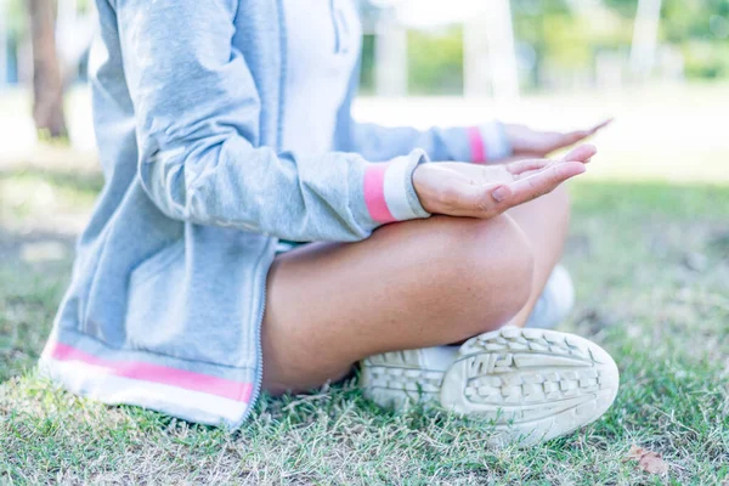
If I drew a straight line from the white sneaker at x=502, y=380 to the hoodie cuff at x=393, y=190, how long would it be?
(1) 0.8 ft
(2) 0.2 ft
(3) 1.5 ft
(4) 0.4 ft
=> 1
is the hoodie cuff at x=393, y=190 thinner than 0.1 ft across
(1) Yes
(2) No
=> 2
